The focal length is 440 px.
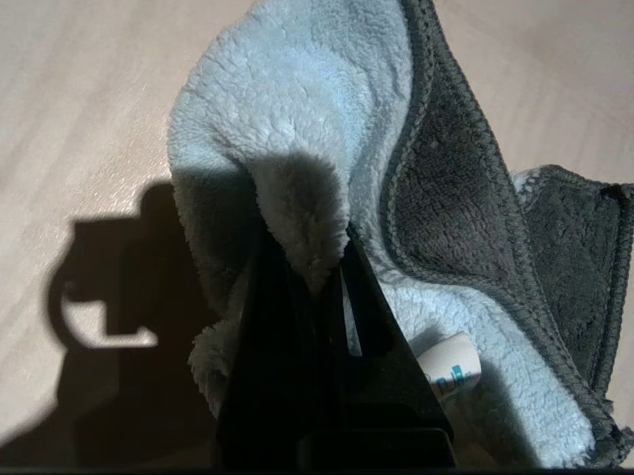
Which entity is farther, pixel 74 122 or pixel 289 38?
pixel 74 122

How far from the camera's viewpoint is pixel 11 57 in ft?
0.524

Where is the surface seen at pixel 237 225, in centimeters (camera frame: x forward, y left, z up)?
(12.4, 2.3, 0.3)

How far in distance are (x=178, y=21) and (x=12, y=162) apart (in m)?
0.088

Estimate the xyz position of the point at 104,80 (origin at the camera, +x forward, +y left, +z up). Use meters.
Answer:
(0.169, 0.086, 0.063)

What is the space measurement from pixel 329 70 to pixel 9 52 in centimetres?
13.0

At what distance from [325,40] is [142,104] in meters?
0.089

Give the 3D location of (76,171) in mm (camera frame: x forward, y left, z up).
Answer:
(163, 95, 26)

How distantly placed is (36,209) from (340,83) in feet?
0.404

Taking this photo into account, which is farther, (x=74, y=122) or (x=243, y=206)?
(x=74, y=122)

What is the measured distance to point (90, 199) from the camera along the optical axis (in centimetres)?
16.3

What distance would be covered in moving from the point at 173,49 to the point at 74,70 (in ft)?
0.133

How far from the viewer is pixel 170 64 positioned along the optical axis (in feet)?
0.583

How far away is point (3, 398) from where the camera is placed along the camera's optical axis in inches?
6.02

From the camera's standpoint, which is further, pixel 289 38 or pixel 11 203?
pixel 11 203

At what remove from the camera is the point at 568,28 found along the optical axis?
23.6cm

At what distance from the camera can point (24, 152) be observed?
0.521ft

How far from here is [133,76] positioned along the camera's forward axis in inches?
6.79

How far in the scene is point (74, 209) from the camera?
0.161 m

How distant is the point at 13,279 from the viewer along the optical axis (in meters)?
0.156

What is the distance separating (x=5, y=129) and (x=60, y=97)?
0.079 ft
